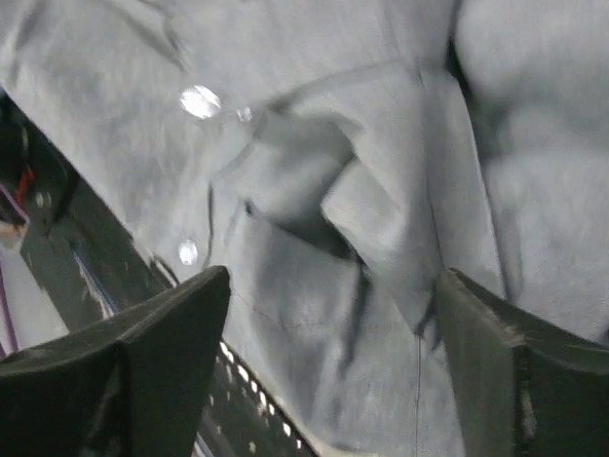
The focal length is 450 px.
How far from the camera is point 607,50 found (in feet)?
0.472

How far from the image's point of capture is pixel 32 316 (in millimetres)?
448

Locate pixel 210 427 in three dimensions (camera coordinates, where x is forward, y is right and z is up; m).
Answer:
(0.282, -0.057, -0.122)

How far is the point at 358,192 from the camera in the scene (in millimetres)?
162

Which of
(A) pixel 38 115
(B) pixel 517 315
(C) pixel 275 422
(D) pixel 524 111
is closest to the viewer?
(B) pixel 517 315

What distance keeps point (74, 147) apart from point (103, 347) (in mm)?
230

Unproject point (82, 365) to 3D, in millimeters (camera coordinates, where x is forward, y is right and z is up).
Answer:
(77, -36, -22)

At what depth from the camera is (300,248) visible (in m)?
0.184

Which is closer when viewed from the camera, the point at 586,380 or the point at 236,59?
the point at 586,380

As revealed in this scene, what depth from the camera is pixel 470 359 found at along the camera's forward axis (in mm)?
112

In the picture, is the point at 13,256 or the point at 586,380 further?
the point at 13,256

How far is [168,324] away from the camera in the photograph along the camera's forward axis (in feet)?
0.359

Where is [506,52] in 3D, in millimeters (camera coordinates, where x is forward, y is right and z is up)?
(163, 78, 68)

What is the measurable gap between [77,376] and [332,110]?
4.73 inches

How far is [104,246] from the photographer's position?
376 millimetres

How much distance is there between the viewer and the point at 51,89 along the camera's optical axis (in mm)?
276

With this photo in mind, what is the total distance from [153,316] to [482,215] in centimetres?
12.3

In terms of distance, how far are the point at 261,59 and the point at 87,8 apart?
6.29 inches

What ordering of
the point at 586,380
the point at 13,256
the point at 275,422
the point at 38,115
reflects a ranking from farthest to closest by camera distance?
1. the point at 13,256
2. the point at 38,115
3. the point at 275,422
4. the point at 586,380

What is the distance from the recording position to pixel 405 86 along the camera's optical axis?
0.518 ft

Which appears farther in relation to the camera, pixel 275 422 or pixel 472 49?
pixel 275 422

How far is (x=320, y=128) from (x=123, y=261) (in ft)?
0.796

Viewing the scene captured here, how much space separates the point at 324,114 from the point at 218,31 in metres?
0.063
